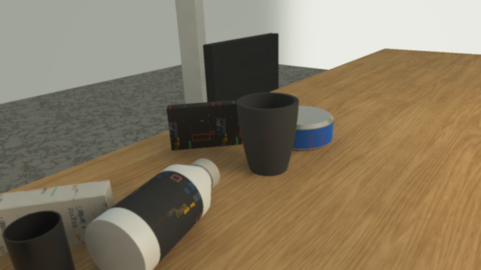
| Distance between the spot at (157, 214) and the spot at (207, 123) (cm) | 21 |
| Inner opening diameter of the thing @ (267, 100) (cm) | 6 |
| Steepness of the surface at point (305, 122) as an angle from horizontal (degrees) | 2 |
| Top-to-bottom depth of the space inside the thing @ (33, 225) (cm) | 4 |
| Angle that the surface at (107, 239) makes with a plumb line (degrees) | 0 |
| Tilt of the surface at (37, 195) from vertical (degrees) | 90 |
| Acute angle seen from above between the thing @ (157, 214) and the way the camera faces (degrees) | 26 |
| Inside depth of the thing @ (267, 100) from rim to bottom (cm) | 7 |
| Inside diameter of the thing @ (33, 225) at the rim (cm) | 3 |
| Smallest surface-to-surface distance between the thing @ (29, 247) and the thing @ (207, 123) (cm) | 21 |
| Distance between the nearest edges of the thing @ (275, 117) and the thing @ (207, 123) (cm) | 4 |
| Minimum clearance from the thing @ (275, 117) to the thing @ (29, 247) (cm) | 18 |
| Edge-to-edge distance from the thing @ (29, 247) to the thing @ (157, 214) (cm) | 1 |
